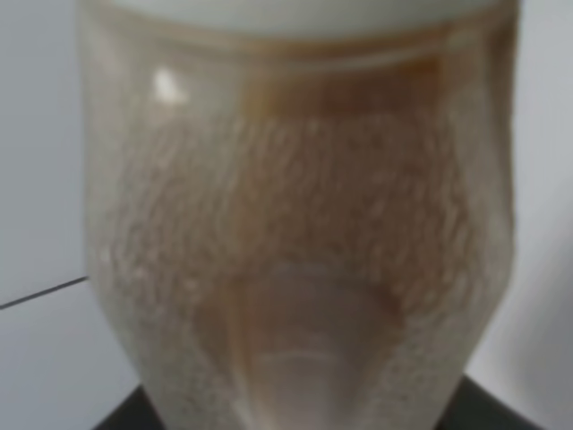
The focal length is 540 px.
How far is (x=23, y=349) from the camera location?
18.69 inches

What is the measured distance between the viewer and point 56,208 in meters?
0.43

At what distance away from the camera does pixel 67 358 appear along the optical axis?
0.48 meters

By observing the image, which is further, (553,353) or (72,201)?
(72,201)

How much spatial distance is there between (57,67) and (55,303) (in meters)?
0.19

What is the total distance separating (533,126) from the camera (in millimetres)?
199

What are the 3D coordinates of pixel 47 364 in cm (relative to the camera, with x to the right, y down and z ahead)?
(-20.7, 13.3, 47.9)

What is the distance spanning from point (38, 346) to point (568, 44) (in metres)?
0.46

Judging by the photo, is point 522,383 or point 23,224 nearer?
point 522,383

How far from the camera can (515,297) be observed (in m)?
0.24

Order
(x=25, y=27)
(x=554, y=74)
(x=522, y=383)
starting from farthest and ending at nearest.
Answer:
1. (x=25, y=27)
2. (x=522, y=383)
3. (x=554, y=74)

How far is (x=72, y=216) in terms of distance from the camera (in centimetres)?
43.4

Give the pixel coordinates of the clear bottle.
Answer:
(295, 251)

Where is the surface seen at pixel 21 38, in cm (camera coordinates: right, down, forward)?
(-18.3, -12.1, 38.3)

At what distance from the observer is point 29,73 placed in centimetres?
39.2

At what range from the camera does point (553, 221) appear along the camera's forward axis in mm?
204

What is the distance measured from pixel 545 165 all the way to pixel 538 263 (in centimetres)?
4.4

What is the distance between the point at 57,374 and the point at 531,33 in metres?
0.46
